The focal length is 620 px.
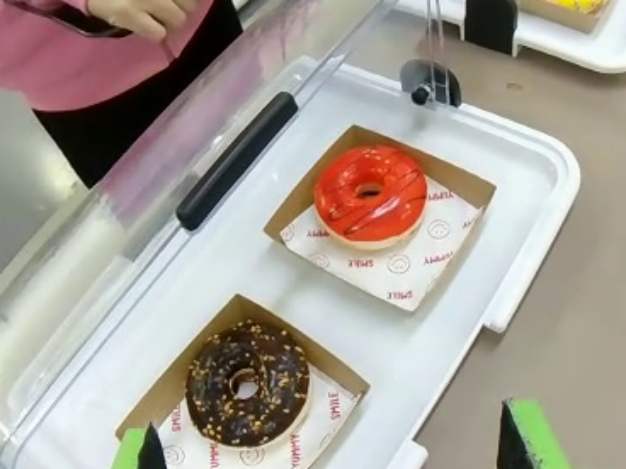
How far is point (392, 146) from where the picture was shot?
519 mm

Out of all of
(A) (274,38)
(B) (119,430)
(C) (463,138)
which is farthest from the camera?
(C) (463,138)

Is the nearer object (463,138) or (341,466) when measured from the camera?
(341,466)

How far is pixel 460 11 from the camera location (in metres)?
0.601

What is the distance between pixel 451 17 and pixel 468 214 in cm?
23.4

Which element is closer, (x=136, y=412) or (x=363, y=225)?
(x=136, y=412)

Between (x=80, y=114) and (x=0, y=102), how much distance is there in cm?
184.5

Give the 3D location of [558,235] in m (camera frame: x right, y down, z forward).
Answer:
(0.201, 0.000, 0.477)

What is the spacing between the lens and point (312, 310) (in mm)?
479

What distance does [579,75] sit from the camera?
0.562m

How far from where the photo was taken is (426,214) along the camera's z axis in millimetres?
504

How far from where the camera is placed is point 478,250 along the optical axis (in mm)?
476

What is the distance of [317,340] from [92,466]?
0.674ft

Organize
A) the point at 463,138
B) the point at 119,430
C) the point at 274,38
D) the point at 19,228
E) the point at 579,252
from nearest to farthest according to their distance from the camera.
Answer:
1. the point at 274,38
2. the point at 119,430
3. the point at 579,252
4. the point at 463,138
5. the point at 19,228

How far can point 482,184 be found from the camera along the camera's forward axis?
1.573 ft

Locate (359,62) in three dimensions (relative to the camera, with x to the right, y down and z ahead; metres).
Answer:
(0.049, -0.180, 0.624)

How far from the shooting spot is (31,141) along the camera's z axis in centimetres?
209.3

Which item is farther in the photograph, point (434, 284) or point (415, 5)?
point (415, 5)

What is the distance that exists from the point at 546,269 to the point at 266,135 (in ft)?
0.864

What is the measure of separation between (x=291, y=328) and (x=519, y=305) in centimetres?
17.5

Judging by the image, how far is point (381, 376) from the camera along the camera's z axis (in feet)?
1.439

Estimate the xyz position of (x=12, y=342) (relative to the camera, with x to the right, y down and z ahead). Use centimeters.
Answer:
(-16.6, 5.9, 30.9)

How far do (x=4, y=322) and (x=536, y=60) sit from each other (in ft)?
1.746
